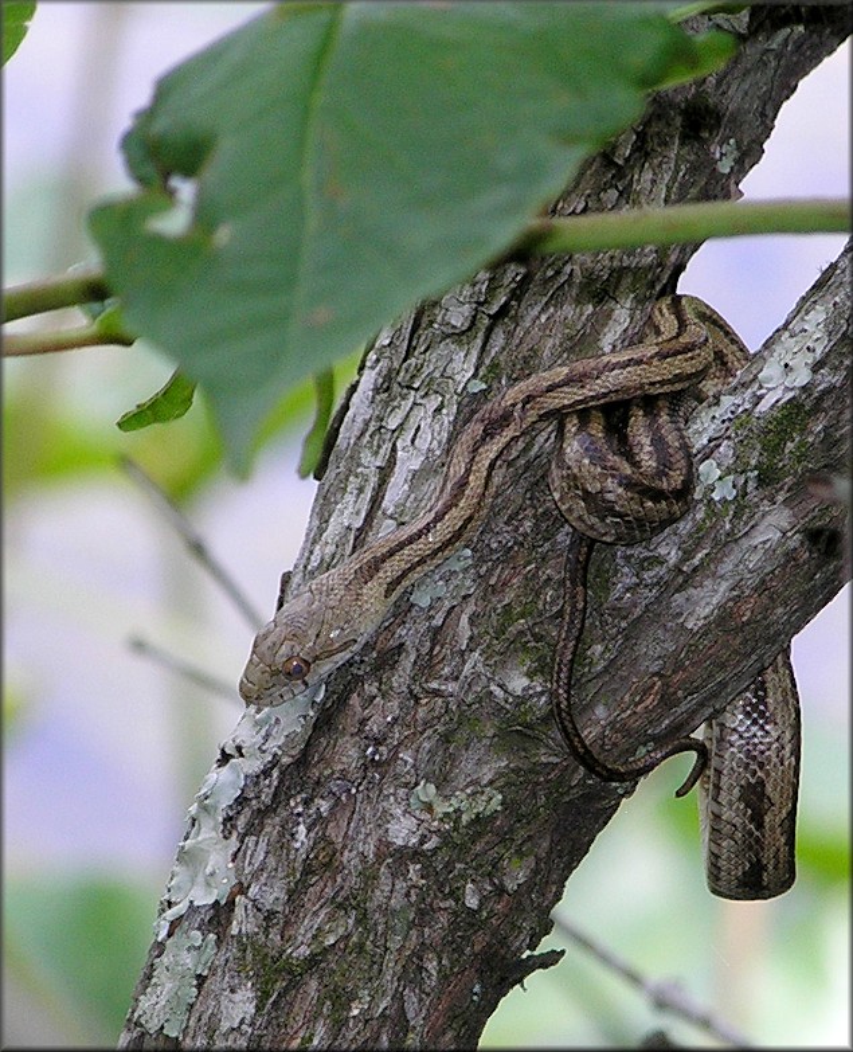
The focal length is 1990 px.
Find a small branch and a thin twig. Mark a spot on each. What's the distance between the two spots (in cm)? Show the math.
Small branch: pixel (657, 989), depth: about 57.2 cm
Thin twig: pixel (192, 540), depth: about 56.7 cm
Offset across the image: about 18.5 cm
Depth offset = 57.2 - 56.7 = 0.5 cm
Distance = sqrt(offset across the image^2 + depth offset^2) = sqrt(18.5^2 + 0.5^2) = 18.5 cm
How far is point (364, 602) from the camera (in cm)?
45.4
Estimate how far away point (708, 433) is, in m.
0.416
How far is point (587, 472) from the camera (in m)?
0.426
